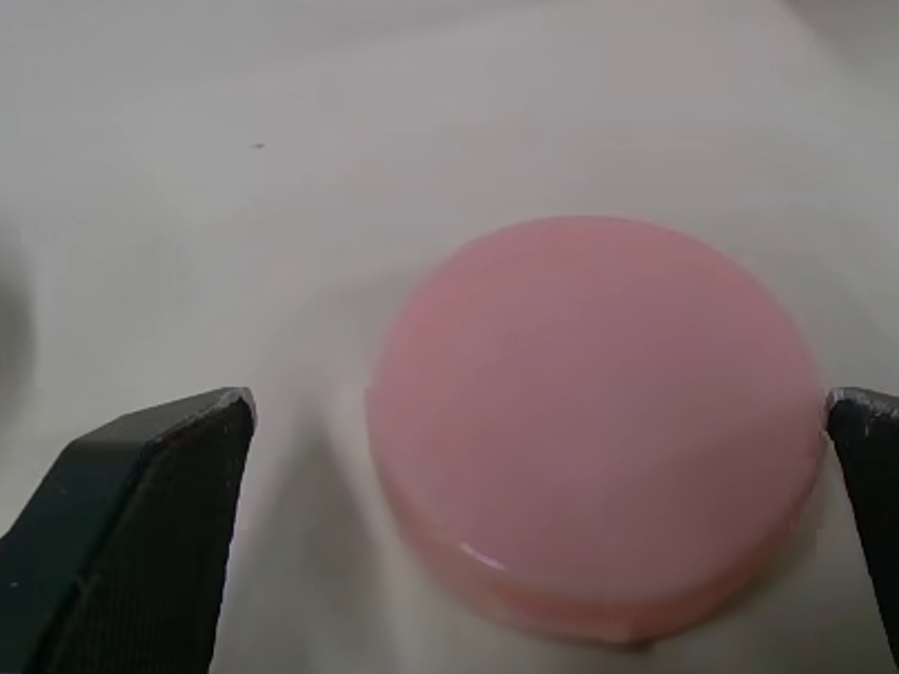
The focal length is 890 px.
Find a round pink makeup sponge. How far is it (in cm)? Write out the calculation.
Position in the image: (597, 397)
Endpoints: (437, 269), (747, 579)
Span in pixels = sqrt((747 - 437)**2 + (579 - 269)**2) = 438 px
Real span ~ 4.9 cm
Distance = focal length * real span / span in pixels = 890 * 4.9 / 438 = 10.0 cm
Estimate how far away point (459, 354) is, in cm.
10.0
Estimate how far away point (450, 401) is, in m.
0.097
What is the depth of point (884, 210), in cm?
13.4
